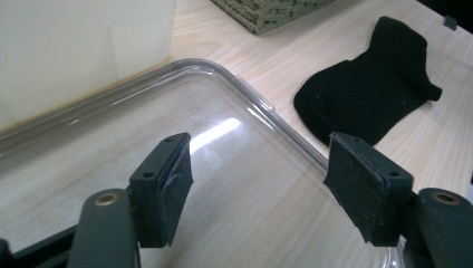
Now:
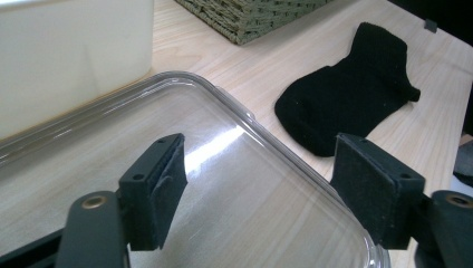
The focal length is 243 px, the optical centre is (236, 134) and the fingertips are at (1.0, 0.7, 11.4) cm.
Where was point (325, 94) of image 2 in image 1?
[344, 89]
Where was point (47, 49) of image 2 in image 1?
[70, 30]
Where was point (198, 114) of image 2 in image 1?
[216, 104]
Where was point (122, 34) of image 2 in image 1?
[145, 16]
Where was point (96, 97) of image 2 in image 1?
[115, 82]
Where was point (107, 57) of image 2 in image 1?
[129, 41]
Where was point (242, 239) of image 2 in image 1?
[262, 233]
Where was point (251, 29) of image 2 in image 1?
[270, 19]
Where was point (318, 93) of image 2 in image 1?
[338, 87]
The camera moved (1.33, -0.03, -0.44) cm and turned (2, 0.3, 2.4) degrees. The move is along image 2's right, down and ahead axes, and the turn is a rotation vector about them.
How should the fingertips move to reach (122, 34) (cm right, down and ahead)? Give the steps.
Match in image 1: (145, 16)
Lens distortion: small
With the camera's turn undone = (145, 16) rotated by (-2, -0.3, -2.4) degrees = (140, 30)
Disparity in x = 140 − 122 = 18 px
Pixels from centre = 140 − 236 = -96 px
Depth = (focal length × move right − pixels from centre × move ahead) ÷ disparity = (243 × 1.33 − (-96) × (-0.44)) ÷ 18 = (323.19 − 42.24) ÷ 18 = 280.95 ÷ 18 = 15.6 cm
Right of the camera = (x − centre x) × depth ÷ focal length = (122 − 236) × 15.6 ÷ 243 = -7.3 cm
Down from the camera = (y − centre y) × depth ÷ focal length = (34 − 134) × 15.6 ÷ 243 = -6.4 cm
From the fingertips = (right, down, depth) − fingertips = (-7.3, -6.4, 15.6) − (1.0, 0.7, 11.4) = (-8.3, -7.1, 4.2) cm
Between the fingers? no
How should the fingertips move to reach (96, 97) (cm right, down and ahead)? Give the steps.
Match in image 1: (115, 82)
Lens distortion: small
With the camera's turn undone = (115, 82) rotated by (-2, -0.3, -2.4) degrees = (112, 96)
Disparity in x = 112 − 96 = 16 px
Pixels from centre = 112 − 236 = -124 px
Depth = (focal length × move right − pixels from centre × move ahead) ÷ disparity = (243 × 1.33 − (-124) × (-0.44)) ÷ 16 = (323.19 − 54.56) ÷ 16 = 268.63 ÷ 16 = 16.8 cm
Right of the camera = (x − centre x) × depth ÷ focal length = (96 − 236) × 16.8 ÷ 243 = -9.7 cm
Down from the camera = (y − centre y) × depth ÷ focal length = (97 − 134) × 16.8 ÷ 243 = -2.6 cm
From the fingertips = (right, down, depth) − fingertips = (-9.7, -2.6, 16.8) − (1.0, 0.7, 11.4) = (-10.7, -3.3, 5.4) cm
Between the fingers? no
